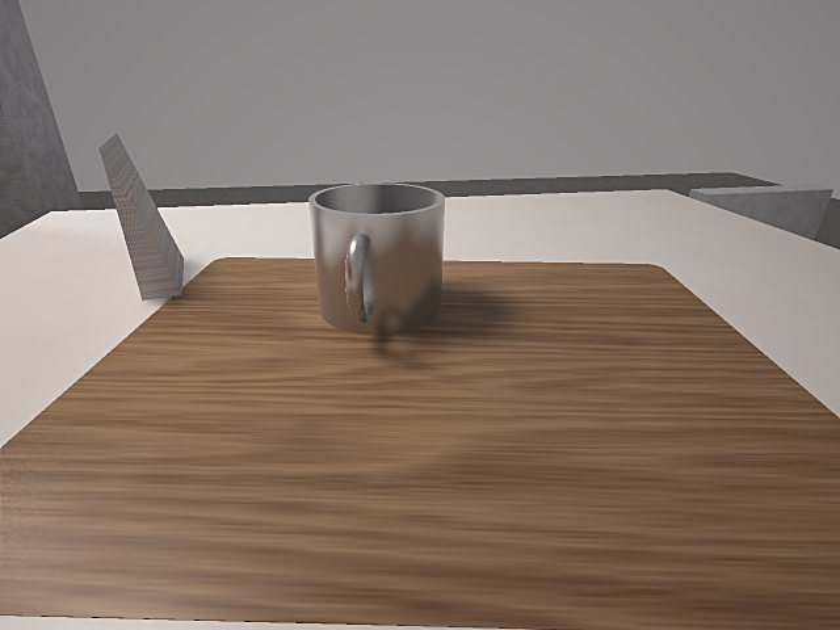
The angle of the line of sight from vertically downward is 63 deg.
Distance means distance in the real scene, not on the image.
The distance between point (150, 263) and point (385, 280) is 189 mm.
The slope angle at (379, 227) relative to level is 90 deg.
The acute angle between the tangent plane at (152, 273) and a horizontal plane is 90 deg.
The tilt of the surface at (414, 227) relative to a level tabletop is 90 deg.
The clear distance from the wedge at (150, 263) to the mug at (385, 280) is 113 mm.
